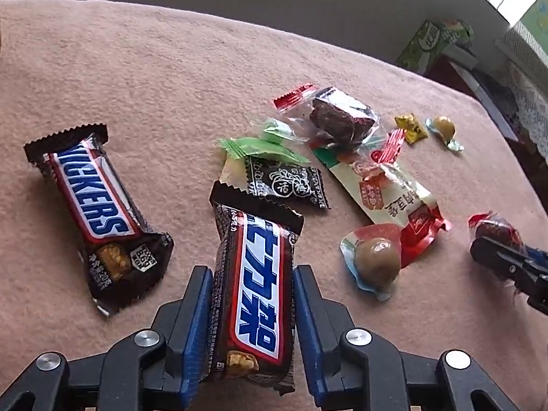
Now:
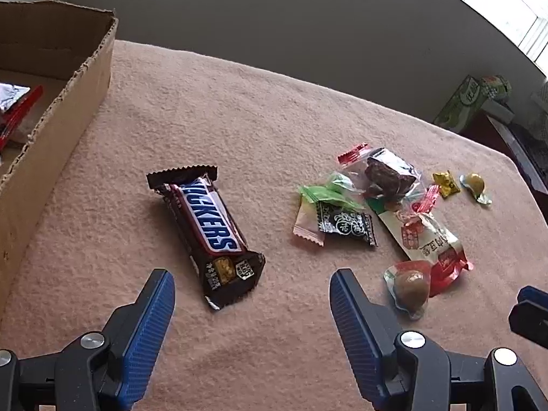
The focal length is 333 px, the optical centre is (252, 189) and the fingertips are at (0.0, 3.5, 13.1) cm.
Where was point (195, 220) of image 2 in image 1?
[73, 198]
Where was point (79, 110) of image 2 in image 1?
out of view
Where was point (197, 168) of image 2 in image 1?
[83, 129]
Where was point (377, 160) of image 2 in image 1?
[324, 101]
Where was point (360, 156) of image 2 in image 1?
[304, 98]
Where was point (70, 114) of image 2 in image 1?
out of view
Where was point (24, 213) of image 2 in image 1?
out of view
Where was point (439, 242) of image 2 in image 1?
[409, 199]
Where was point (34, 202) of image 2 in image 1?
out of view
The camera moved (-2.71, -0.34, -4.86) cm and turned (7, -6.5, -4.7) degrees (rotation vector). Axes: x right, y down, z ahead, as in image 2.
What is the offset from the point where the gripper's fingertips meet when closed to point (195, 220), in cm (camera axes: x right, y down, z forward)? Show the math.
Match in image 1: (73, 198)
Lens distortion: too large to triangulate
Depth ~ 17.1 cm
Right of the camera = (x - centre x) * depth / focal length = (195 - 252) * 17.1 / 333 = -2.9 cm
Down from the camera = (y - centre y) * depth / focal length = (220 - 189) * 17.1 / 333 = 1.6 cm
From the fingertips = (right, down, depth) - fingertips = (-2.9, 1.6, 17.1) - (0.0, 3.5, 13.1) = (-2.9, -1.9, 4.0) cm
Would the fingertips close on that exact spot? no
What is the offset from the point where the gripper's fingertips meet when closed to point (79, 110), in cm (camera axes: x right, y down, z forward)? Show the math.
Match in image 1: out of view, so can't triangulate
Depth ~ 16.8 cm
Right of the camera ~ -9.9 cm
Down from the camera ~ -4.5 cm
From the fingertips = (right, down, depth) - fingertips = (-9.9, -4.5, 16.8) - (0.0, 3.5, 13.1) = (-9.9, -8.0, 3.7) cm
Would the fingertips close on that exact spot? no
